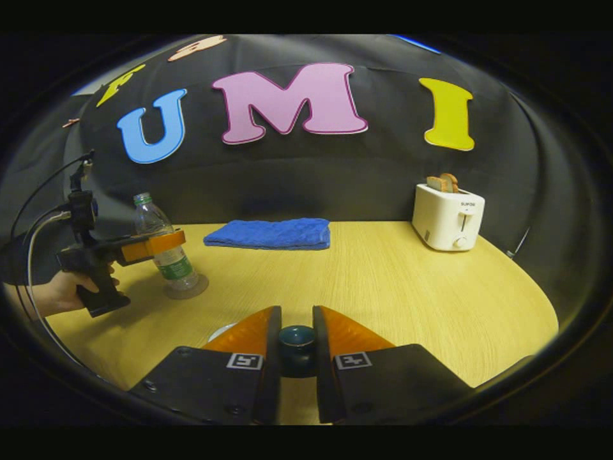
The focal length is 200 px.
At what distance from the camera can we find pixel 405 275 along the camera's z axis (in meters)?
0.317

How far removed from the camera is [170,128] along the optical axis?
377mm

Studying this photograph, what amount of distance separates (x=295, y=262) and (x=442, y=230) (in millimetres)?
342

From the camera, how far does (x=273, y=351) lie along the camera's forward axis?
7.7cm

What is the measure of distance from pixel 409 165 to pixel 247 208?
0.498 metres

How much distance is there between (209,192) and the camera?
544mm

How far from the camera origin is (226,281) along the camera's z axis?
33.4 cm

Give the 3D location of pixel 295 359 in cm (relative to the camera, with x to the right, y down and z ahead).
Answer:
(-0.5, 8.2, 8.5)

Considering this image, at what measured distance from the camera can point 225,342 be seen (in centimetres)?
7.9

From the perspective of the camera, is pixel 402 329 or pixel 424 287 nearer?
pixel 402 329

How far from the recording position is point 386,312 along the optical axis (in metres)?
0.239

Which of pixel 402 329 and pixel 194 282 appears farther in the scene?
pixel 194 282

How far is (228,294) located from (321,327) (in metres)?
0.246

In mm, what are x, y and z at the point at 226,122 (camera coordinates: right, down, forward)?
(-201, -326, 392)

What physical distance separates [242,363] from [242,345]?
0.022 m

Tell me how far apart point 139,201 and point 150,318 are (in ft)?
0.760

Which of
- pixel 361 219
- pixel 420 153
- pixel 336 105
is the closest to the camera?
pixel 336 105

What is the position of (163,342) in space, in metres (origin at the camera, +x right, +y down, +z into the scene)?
(-0.212, 0.186, 0.171)

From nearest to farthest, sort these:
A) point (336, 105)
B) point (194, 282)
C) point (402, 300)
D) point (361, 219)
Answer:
point (402, 300) < point (194, 282) < point (336, 105) < point (361, 219)

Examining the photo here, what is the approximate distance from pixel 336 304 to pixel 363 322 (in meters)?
0.057

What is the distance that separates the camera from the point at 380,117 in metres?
0.362

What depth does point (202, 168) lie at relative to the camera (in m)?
0.487

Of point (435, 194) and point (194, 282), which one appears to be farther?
point (435, 194)
